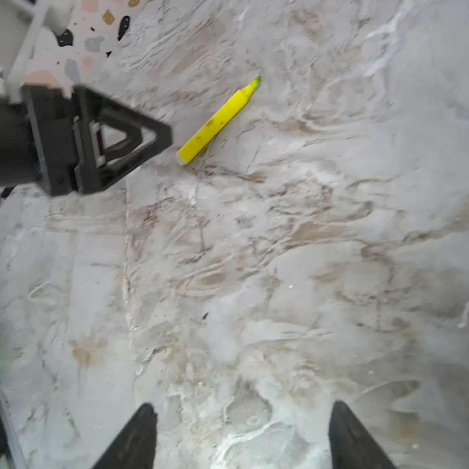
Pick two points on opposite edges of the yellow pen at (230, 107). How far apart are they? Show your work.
Actual size ≈ 11.9 cm
Edge pixels: (181, 159), (260, 77)
Size in pixels = √((260 − 181)² + (159 − 77)²) = 114 px
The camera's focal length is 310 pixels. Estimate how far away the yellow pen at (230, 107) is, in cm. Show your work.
Depth = focal length × actual size ÷ size in pixels = 310 × 11.9 ÷ 114 = 32.4 cm
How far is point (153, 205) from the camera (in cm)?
34.9
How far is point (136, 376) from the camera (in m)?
0.274
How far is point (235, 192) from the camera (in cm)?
30.2
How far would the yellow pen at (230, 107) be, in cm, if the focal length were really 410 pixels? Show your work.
Depth = focal length × actual size ÷ size in pixels = 410 × 11.9 ÷ 114 = 42.8 cm
